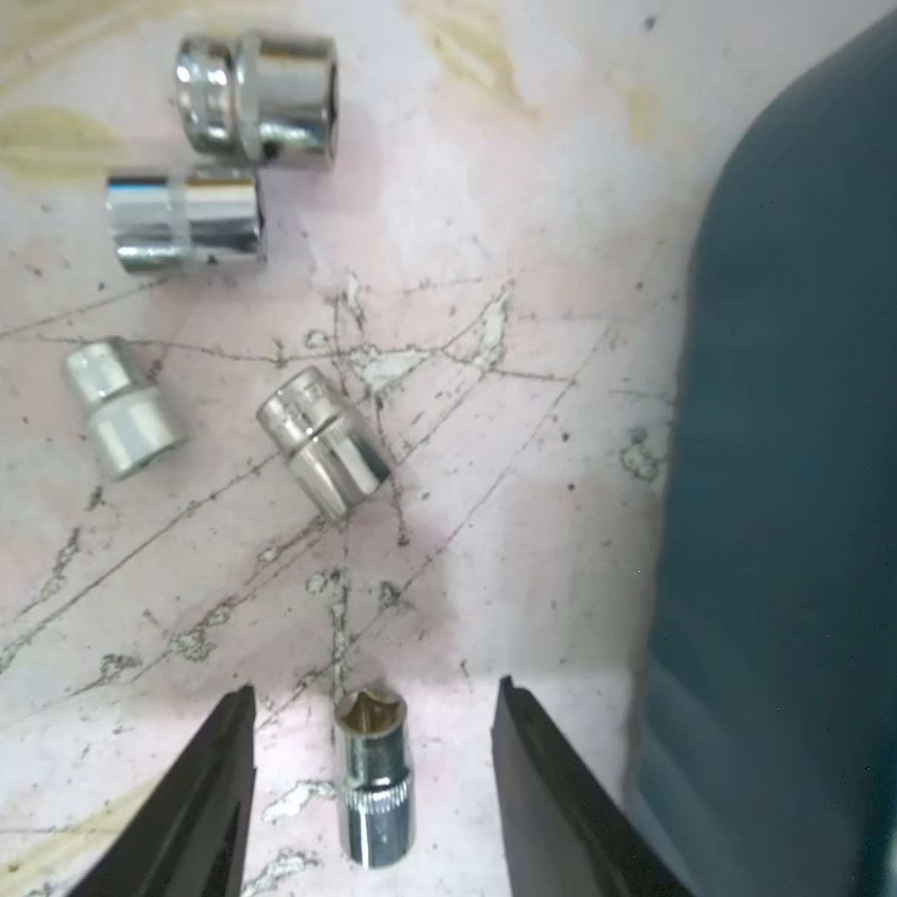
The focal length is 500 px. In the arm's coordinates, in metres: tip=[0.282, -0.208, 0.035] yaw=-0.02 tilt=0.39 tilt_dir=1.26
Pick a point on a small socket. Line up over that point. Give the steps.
Small socket: pixel (134, 431)
Going straight down, the gripper lands at: (365, 657)
Offset right in the image ~ -0.044 m
Offset up in the image ~ 0.051 m
Image right, in the arm's axes = (cos(yaw), sin(yaw)) = (cos(-0.02), sin(-0.02)) = (1.000, -0.020)
Image up, in the arm's axes = (-sin(yaw), cos(yaw)) = (0.020, 1.000)
Move = offset right * image right + offset up * image up = -0.044 * (1.000, -0.020) + 0.051 * (0.020, 1.000) = (-0.043, 0.052) m
New position = tip + move = (0.282, -0.208) + (-0.043, 0.052) = (0.239, -0.156) m
Length of the move = sqrt((-0.043)**2 + 0.052**2) = 0.067 m
Already lined up (within 0.02 m)? 0.067 >= 0.02, so no
